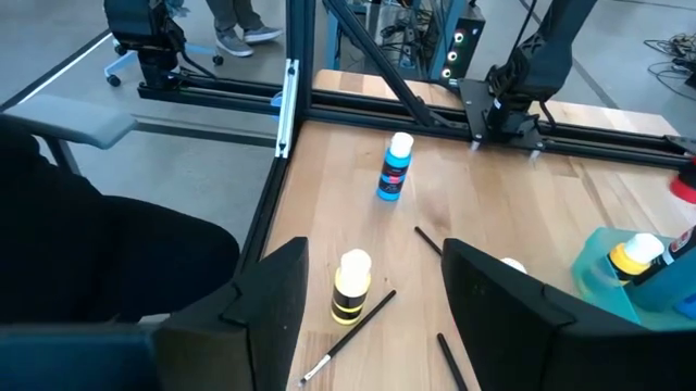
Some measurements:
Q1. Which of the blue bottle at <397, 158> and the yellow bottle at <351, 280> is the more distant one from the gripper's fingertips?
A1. The blue bottle.

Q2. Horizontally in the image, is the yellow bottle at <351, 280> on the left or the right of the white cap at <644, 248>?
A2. Left.

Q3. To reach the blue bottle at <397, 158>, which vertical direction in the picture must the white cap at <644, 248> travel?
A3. Up.

